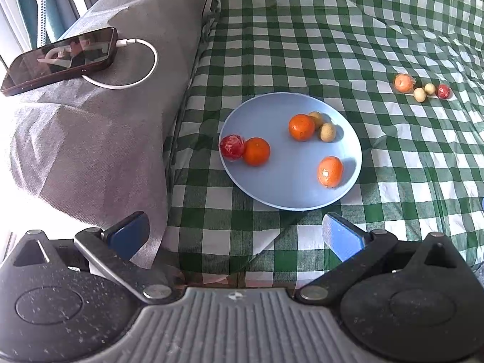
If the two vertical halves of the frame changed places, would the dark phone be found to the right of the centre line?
yes
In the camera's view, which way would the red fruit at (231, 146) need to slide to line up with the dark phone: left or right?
left
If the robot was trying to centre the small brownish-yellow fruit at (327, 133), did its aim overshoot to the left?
yes
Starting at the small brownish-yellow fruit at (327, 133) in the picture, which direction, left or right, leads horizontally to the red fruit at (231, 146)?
left
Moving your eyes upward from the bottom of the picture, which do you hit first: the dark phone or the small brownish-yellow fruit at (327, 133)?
the small brownish-yellow fruit
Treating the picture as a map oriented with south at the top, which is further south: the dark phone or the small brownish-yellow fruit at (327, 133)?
the dark phone
